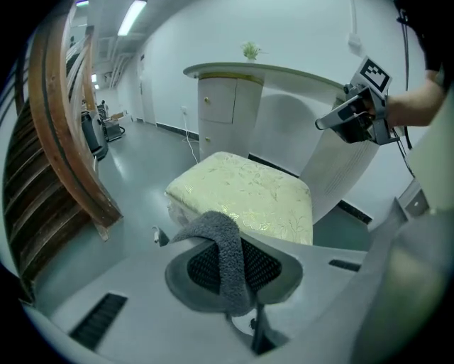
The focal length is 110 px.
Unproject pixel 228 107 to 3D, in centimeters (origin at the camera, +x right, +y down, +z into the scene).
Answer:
(-0.5, -36.0, 47.6)

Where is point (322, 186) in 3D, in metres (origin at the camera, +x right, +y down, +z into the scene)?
(0.462, 0.031, 0.425)

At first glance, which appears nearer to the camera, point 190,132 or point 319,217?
point 319,217

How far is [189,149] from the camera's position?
49.27 inches

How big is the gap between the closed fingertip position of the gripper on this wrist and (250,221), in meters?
0.076

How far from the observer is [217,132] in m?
0.570

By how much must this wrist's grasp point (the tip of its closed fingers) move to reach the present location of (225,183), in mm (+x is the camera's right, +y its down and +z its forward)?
(-15, -44, 133)

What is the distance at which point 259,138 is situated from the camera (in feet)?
3.166

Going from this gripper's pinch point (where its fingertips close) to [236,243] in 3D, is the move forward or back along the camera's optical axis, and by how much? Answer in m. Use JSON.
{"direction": "back", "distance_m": 0.023}

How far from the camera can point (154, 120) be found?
78.19 inches

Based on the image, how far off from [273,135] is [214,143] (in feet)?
1.890

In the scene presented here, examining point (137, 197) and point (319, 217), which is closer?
point (319, 217)

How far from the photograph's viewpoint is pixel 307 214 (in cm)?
19.9

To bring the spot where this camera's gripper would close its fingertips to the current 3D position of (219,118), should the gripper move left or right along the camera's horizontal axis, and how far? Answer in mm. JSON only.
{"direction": "left", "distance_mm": 54}

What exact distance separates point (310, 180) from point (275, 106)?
25.90 inches

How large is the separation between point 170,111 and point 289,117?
6.004ft

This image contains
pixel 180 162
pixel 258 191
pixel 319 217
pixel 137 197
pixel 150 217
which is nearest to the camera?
pixel 258 191

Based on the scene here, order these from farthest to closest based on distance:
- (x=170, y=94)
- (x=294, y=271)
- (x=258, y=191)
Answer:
(x=170, y=94)
(x=258, y=191)
(x=294, y=271)

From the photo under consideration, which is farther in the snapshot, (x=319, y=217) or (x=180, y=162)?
(x=180, y=162)

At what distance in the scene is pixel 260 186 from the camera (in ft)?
0.815

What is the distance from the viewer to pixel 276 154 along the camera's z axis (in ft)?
3.093

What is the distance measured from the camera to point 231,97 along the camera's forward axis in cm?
44.1

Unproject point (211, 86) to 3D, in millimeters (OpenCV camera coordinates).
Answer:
(-84, -453, 418)

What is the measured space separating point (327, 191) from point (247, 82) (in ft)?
2.174

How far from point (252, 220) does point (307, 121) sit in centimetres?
90.7

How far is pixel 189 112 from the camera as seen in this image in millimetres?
1308

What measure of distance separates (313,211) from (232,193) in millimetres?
571
